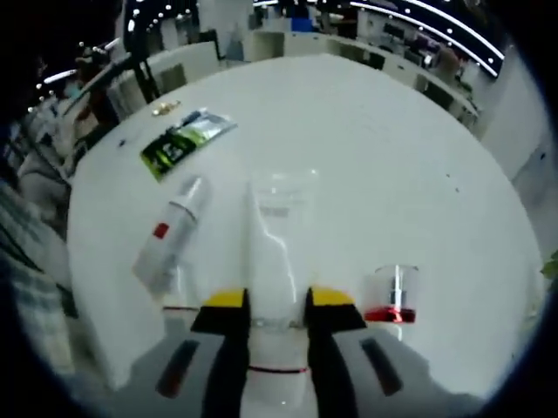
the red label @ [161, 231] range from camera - 5.5 in.
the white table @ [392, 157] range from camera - 9.6 in.
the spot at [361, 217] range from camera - 7.5 in.
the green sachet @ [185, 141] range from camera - 9.7 in.
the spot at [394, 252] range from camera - 6.6 in.
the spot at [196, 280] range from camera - 6.1 in.
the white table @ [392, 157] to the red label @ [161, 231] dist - 12.7 in.
